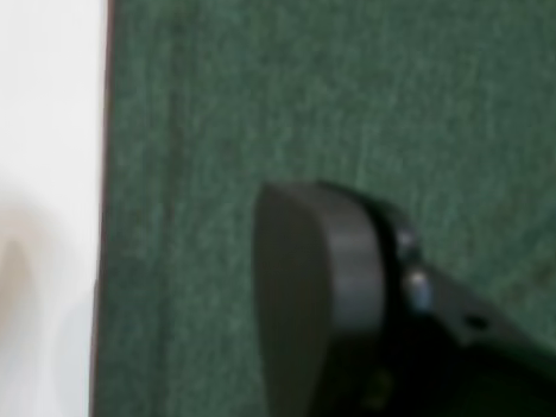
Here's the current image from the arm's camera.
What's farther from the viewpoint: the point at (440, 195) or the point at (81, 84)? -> The point at (440, 195).
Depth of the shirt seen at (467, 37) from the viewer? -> 0.196 m.
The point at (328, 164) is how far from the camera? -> 0.179 m.
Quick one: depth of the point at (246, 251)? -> 0.168 m.
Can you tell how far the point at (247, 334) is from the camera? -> 0.168 m.
